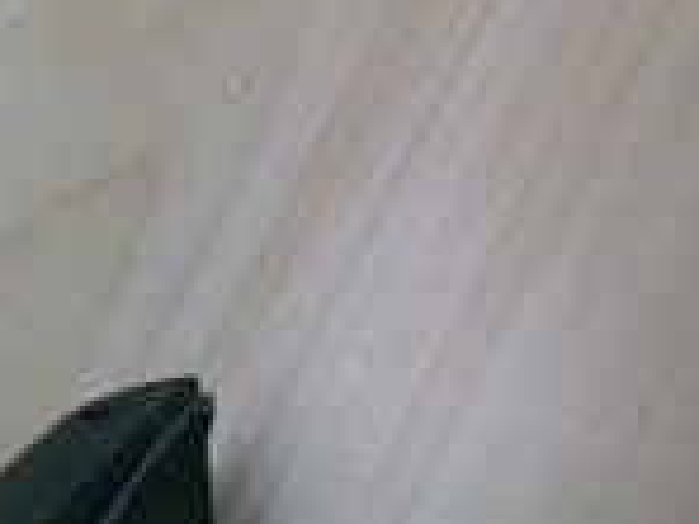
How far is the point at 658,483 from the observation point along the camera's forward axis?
0.103 m

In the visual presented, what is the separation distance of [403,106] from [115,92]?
3.6 cm

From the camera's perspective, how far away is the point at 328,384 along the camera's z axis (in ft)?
0.373

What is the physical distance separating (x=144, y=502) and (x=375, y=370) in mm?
40

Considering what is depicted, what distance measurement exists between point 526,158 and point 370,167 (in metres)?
0.019

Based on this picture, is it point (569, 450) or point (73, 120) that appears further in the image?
point (73, 120)

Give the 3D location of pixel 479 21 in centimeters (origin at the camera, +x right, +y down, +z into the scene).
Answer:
(1.7, -3.1, 13.5)

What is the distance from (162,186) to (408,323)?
0.115 feet

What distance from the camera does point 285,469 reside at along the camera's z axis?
0.110m

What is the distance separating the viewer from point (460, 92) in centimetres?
13.0

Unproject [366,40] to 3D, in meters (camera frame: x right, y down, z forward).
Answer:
(0.003, -0.028, 0.135)

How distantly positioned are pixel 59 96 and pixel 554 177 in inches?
2.47

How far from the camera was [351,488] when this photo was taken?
0.107m

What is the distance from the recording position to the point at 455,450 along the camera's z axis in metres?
0.108

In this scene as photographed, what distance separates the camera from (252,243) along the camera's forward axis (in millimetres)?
124

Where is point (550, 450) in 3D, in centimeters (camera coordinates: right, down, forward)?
(2.1, 2.0, 10.6)

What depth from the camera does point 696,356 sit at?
0.357ft

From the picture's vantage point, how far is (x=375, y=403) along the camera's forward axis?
0.112 m
